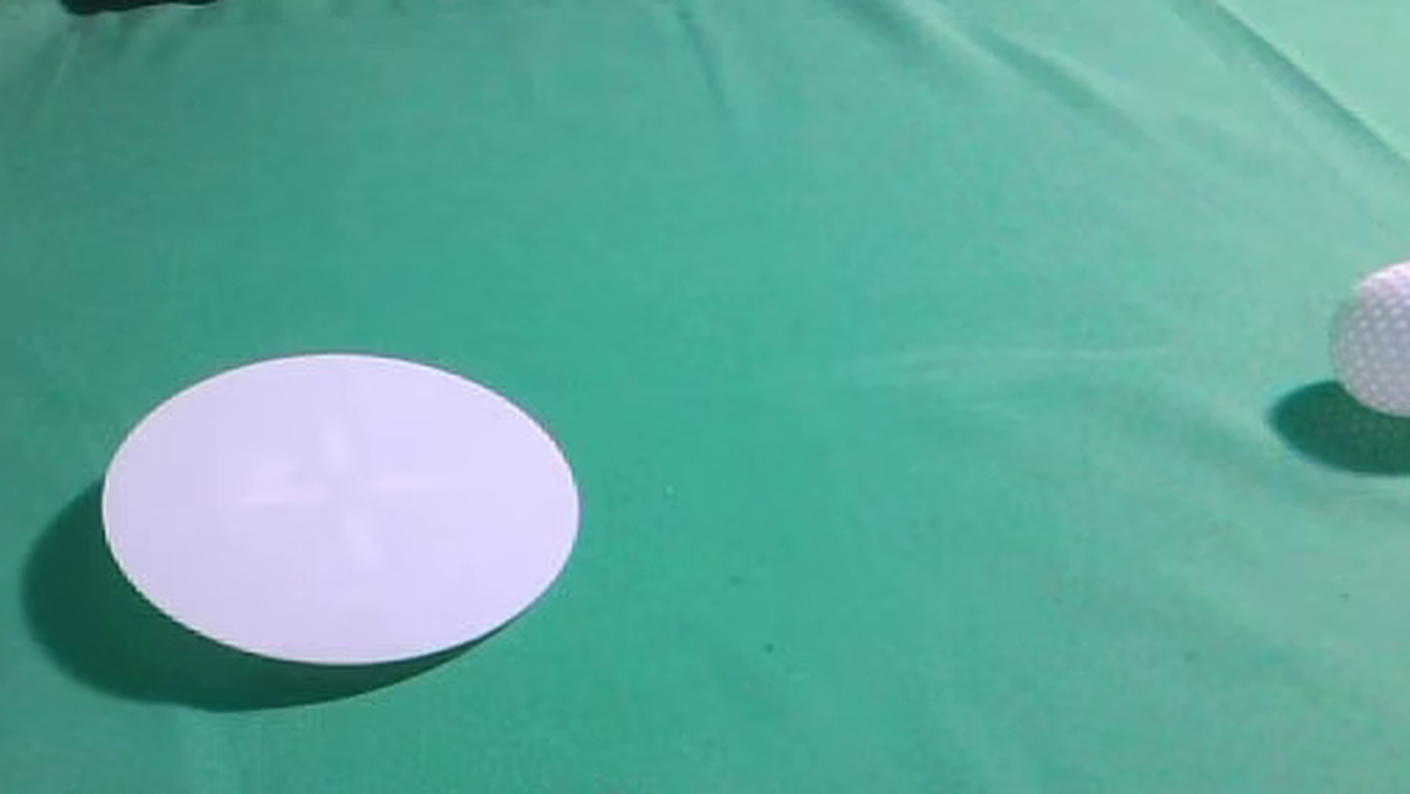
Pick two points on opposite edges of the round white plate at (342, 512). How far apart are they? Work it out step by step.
Actual span ≈ 11.7 cm
Opposite edges: (104, 509), (578, 509)
Span in the image = 578 − 104 = 474 px
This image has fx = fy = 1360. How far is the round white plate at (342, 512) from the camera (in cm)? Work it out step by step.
Distance from the camera = focal length × actual span / span in the image = 1360 × 11.7 / 474 = 33.6 cm
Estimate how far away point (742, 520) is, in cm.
34.4
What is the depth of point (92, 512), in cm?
35.5
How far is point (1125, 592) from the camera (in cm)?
31.9
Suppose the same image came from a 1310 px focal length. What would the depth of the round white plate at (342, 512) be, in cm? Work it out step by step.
Distance from the camera = focal length × actual span / span in the image = 1310 × 11.7 / 474 = 32.3 cm
